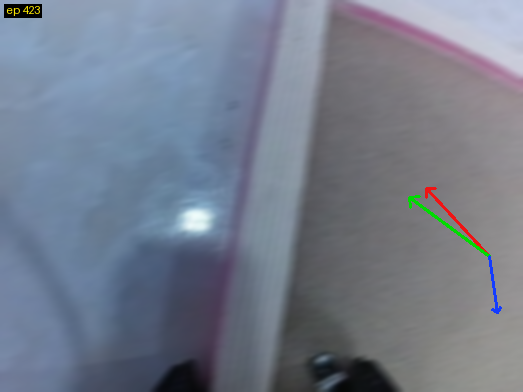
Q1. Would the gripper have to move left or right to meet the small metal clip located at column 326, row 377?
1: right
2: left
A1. 1

